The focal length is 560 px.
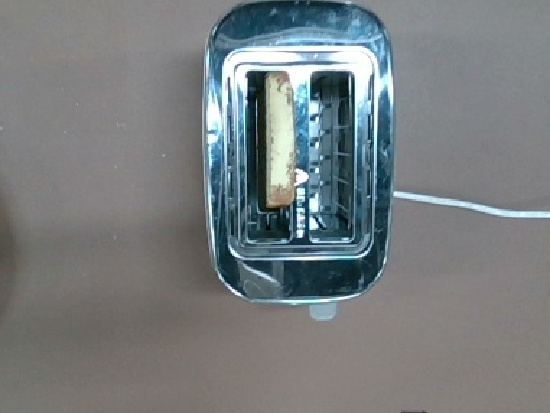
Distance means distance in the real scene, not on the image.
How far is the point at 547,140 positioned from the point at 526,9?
14.9cm

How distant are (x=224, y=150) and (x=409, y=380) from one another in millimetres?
393

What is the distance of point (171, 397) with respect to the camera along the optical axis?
66.6 cm

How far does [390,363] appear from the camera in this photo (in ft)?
2.20

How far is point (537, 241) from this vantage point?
0.66 meters

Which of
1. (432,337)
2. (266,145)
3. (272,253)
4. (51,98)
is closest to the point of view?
(266,145)

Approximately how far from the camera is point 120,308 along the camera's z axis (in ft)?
2.13

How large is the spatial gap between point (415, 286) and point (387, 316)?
48 mm

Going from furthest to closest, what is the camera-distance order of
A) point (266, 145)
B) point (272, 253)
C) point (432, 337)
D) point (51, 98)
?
point (432, 337) > point (51, 98) > point (272, 253) > point (266, 145)

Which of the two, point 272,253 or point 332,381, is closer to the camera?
point 272,253

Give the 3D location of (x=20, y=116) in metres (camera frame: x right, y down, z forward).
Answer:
(-0.282, -0.100, 0.619)

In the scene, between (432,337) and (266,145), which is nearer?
(266,145)

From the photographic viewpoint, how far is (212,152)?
457 millimetres

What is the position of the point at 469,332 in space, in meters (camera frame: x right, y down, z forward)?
(0.235, 0.152, 0.668)

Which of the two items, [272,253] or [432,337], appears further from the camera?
[432,337]

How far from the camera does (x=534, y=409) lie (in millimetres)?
683

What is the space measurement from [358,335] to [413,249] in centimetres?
12.2

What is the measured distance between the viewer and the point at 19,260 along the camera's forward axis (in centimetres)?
64.1

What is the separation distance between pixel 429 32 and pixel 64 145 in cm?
42.5

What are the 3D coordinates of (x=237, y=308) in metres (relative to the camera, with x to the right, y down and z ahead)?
(-0.044, 0.120, 0.654)

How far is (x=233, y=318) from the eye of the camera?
0.66 metres

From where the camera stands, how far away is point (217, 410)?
67.0 centimetres

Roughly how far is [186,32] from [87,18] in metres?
0.11
